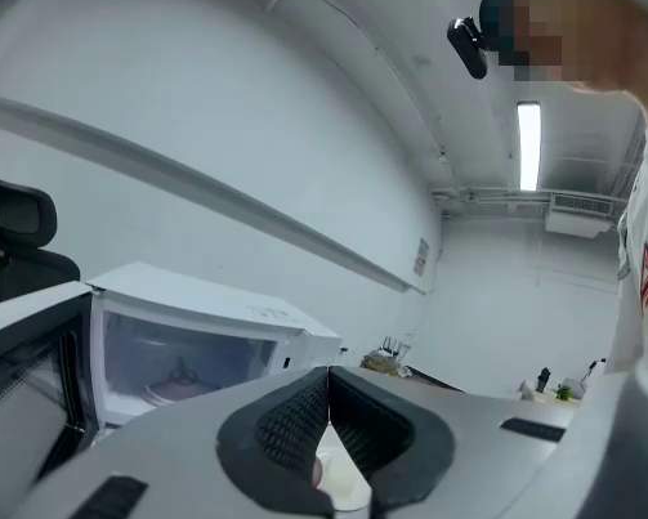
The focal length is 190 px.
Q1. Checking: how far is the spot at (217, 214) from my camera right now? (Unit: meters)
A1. 1.20

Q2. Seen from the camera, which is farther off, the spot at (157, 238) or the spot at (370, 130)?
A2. spot at (370, 130)

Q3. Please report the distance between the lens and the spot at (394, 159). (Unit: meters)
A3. 2.14

